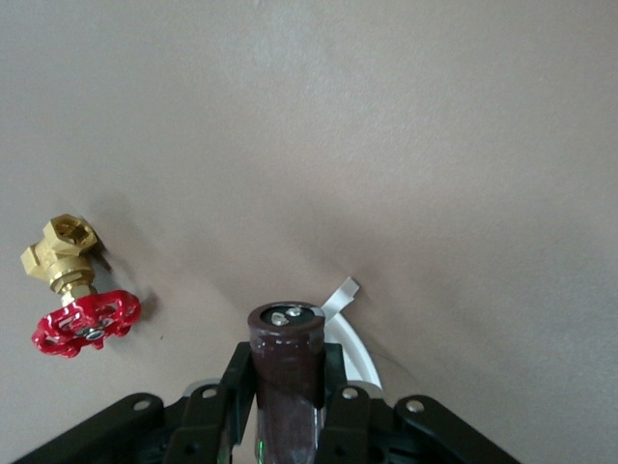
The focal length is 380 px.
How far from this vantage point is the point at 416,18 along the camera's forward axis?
0.162 meters

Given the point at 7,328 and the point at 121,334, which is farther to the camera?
the point at 7,328

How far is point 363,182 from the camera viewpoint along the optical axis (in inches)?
7.00

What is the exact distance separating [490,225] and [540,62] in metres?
0.070

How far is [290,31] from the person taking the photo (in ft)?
0.581

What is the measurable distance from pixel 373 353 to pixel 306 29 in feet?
0.524

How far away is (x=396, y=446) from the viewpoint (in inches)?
4.16

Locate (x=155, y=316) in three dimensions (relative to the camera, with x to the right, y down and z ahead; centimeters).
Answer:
(-9.2, 4.7, 21.9)

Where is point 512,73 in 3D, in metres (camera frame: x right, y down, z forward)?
(0.084, -0.068, 0.155)

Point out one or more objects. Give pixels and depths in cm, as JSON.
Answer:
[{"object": "white curved strip", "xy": [350, 338], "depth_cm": 18.0}, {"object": "brass valve", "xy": [72, 291], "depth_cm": 20.2}]

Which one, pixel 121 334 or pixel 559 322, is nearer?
pixel 559 322

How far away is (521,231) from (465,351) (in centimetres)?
6.1

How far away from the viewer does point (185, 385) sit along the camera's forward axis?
0.220 metres

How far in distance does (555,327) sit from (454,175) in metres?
0.081

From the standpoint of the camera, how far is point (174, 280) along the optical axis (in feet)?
0.696

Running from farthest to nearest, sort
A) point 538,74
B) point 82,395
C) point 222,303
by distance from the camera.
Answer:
point 82,395
point 222,303
point 538,74

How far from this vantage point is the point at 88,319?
0.186 m

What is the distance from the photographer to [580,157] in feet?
0.502
